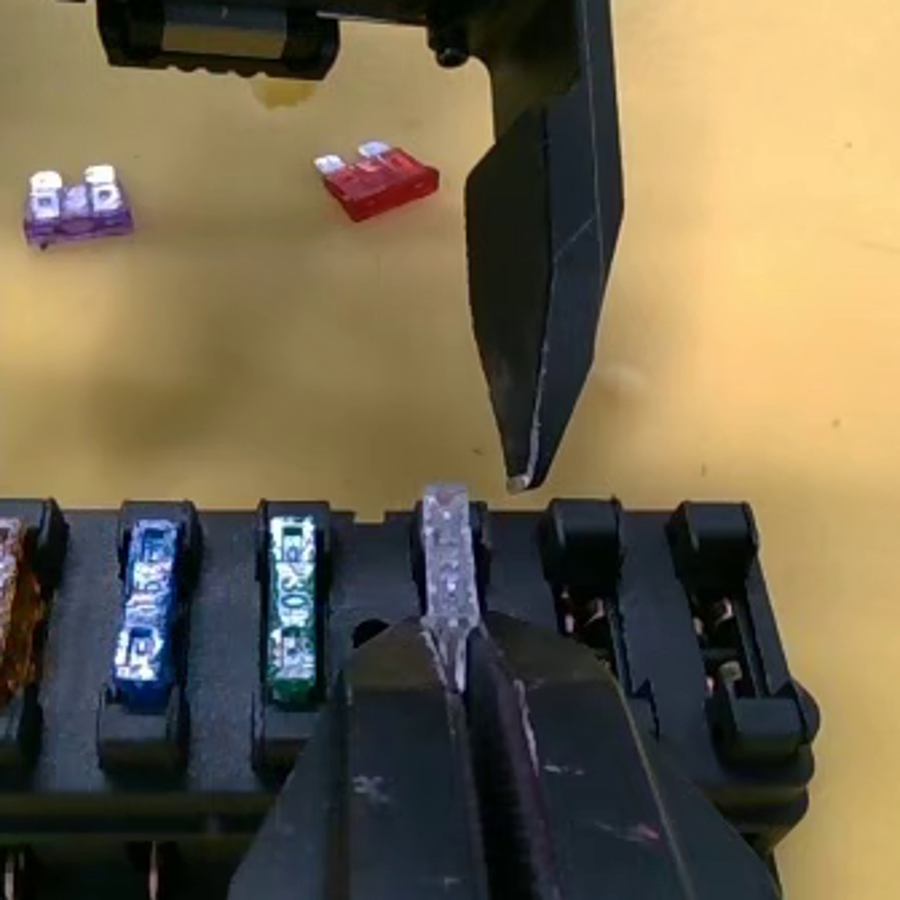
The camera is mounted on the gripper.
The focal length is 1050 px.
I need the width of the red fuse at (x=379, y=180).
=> Roughly 0.017 m.
